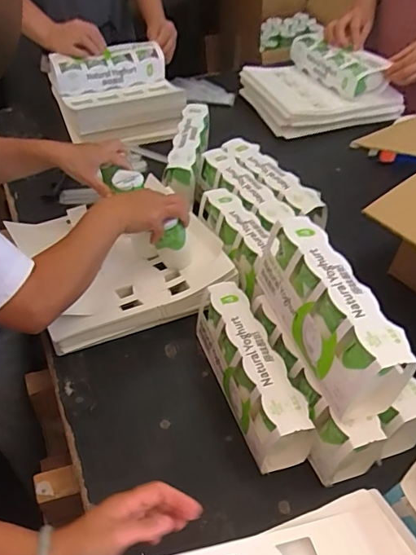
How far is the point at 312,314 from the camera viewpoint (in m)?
0.61

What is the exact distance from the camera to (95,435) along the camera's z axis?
618 millimetres

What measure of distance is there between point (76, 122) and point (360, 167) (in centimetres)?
63.9

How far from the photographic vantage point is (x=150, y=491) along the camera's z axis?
1.317ft

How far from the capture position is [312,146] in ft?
4.13

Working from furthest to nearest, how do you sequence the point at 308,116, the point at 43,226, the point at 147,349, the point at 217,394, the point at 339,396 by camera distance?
1. the point at 308,116
2. the point at 43,226
3. the point at 147,349
4. the point at 217,394
5. the point at 339,396

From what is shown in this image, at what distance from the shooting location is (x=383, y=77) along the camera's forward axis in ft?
4.32

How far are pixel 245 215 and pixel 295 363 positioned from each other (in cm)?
32.6

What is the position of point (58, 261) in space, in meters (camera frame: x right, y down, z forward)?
(-0.190, -0.013, 0.605)

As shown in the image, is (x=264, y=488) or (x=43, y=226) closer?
(x=264, y=488)

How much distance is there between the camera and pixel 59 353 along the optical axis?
72.2 cm

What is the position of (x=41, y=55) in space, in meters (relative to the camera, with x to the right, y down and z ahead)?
(-0.442, -0.532, 1.391)

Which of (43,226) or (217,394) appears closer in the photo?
(217,394)

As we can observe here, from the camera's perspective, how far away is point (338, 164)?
1.19 m

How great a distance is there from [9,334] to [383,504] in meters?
0.58

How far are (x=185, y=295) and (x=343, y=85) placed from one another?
31.15 inches

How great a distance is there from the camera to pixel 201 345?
2.442ft

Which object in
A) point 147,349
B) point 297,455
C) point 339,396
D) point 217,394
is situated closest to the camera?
point 339,396

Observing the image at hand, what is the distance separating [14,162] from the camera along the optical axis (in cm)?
84.1

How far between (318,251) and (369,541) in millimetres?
348

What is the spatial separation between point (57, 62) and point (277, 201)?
72.6 cm

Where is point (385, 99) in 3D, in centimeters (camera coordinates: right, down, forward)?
(40.8, -38.1, 134.1)

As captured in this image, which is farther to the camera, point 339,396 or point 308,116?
point 308,116
